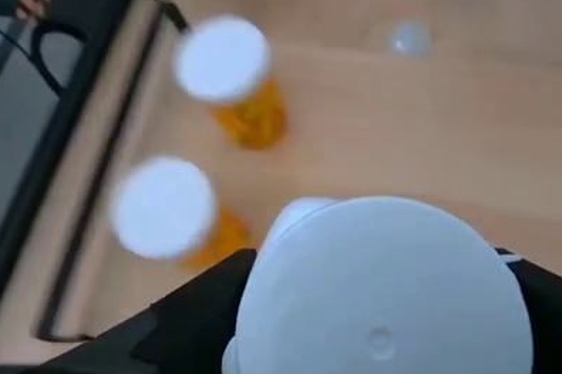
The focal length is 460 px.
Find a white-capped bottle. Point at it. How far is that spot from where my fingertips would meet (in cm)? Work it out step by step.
Where the fingertips would meet: pixel (370, 274), depth ≈ 11.0 cm
White-capped bottle: pixel (384, 324), depth ≈ 6.3 cm
Ahead = object depth − fingertip depth = 6.3 − 11.0 = -4.7 cm
Right of the fingertips ≈ -0.2 cm
Down from the fingertips ≈ -0.1 cm
Straight-line distance = √(ahead² + right² + down²) = √((-4.7)² + (-0.2)² + (-0.1)²) = 4.7 cm
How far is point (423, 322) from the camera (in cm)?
6.3
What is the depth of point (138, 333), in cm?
6.7
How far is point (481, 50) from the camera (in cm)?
44.0
